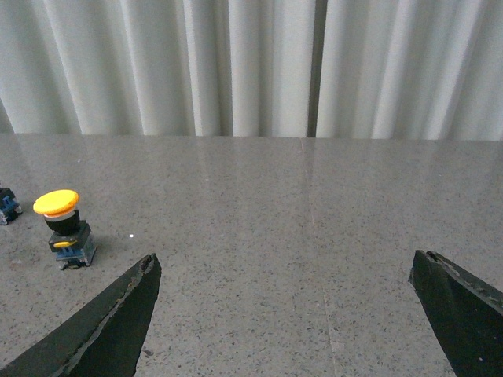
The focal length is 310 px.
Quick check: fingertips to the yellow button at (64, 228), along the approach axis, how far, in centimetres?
16.8 cm

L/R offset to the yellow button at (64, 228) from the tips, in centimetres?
19.1 cm left

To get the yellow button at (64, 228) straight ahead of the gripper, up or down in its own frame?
down

